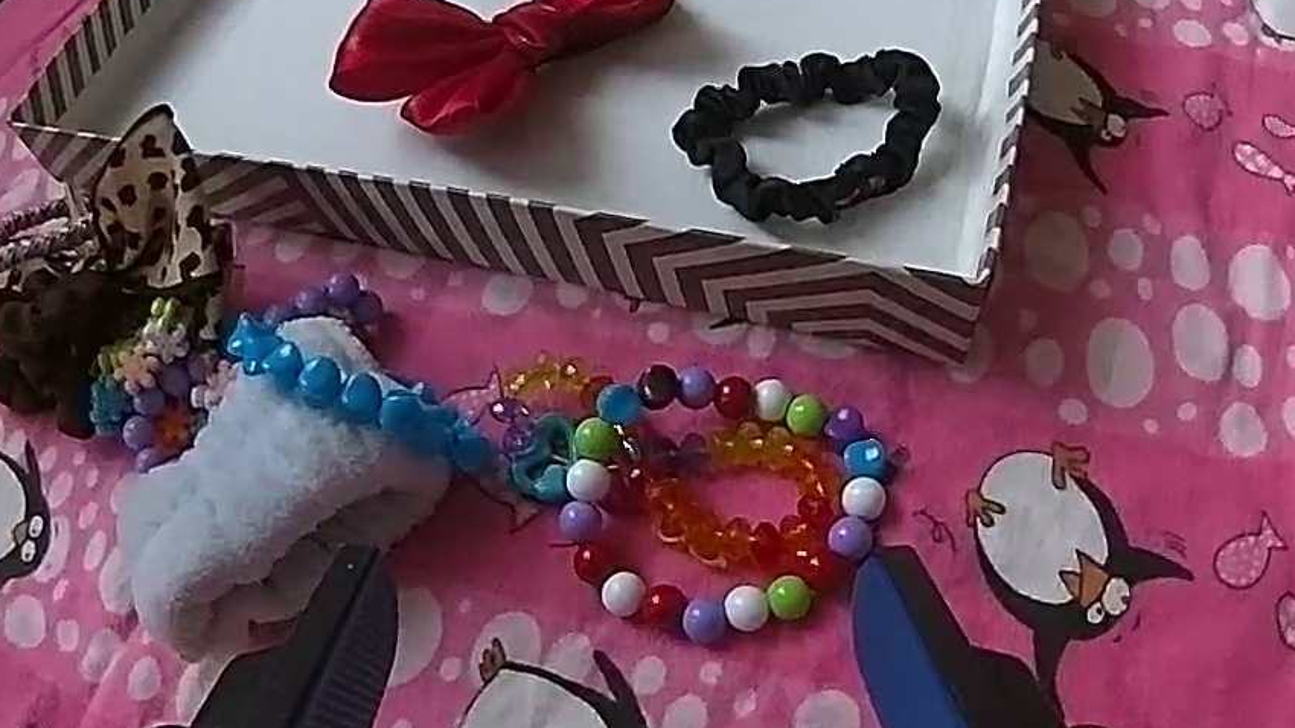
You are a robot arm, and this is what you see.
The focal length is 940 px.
If you extend the line from the black scrunchie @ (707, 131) through the red bow beyond the red bow, does it keep heading right or left horizontally?
Left
Which way would a fan aimed from the black scrunchie at the red bow push the air, left or right as seen by the camera?
Left
